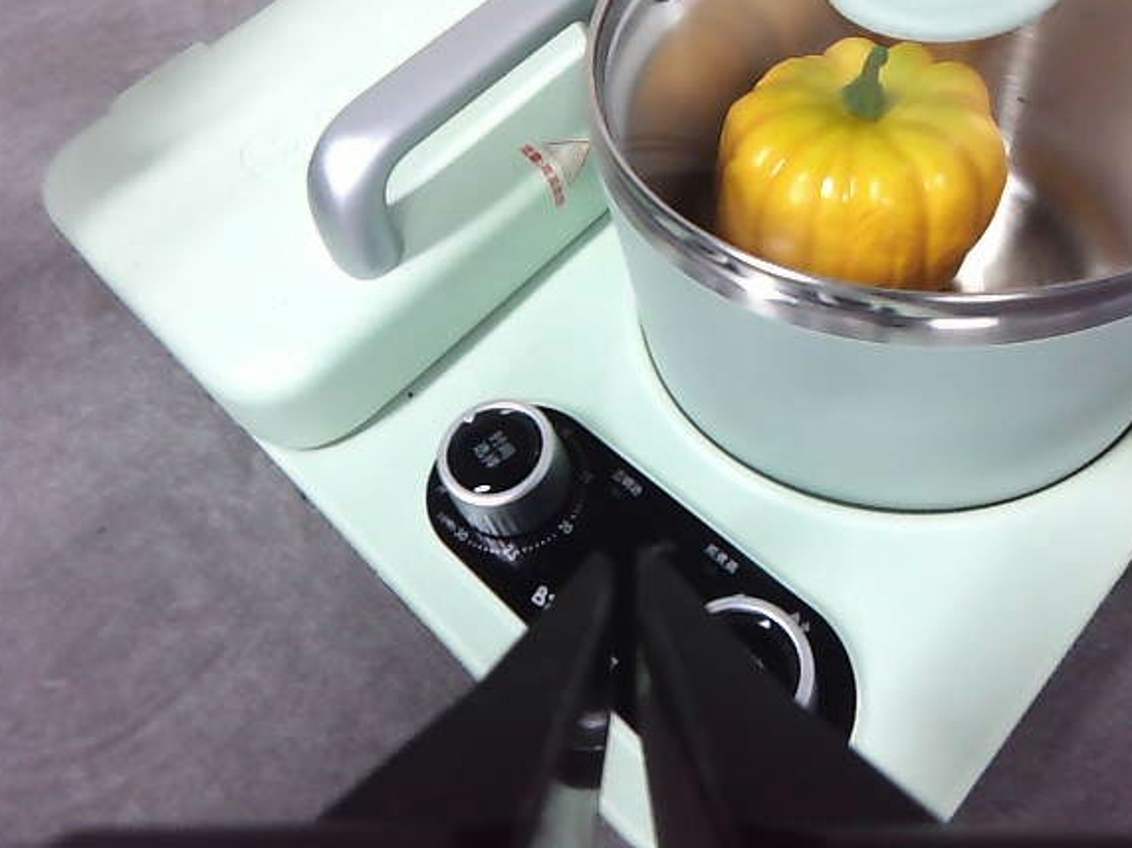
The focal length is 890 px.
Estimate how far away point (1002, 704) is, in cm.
20.6
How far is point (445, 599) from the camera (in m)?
0.242
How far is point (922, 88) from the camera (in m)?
0.248
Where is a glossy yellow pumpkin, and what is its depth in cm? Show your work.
Position in the image: (863, 155)
Edge pixels: (719, 146), (1005, 176)
Span in the image = sqrt((1005 - 719)**2 + (176 - 146)**2) = 288 px
Real span ~ 7.9 cm
Distance from the camera = focal length * real span / span in the image = 890 * 7.9 / 288 = 24.4 cm
